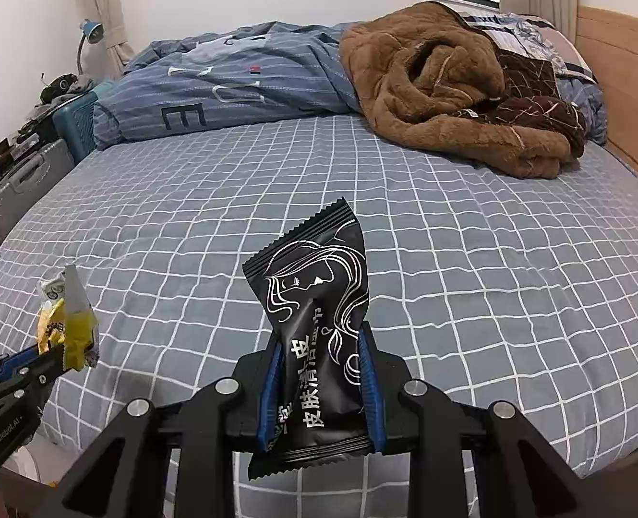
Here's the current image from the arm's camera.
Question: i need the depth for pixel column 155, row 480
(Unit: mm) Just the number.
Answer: 48

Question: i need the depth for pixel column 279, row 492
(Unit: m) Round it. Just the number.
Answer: 0.17

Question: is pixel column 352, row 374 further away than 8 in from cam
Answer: Nope.

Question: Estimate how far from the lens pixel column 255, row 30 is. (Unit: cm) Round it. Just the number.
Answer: 87

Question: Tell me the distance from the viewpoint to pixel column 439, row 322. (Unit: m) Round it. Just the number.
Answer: 0.27

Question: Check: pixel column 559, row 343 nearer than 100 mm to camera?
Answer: Nope.

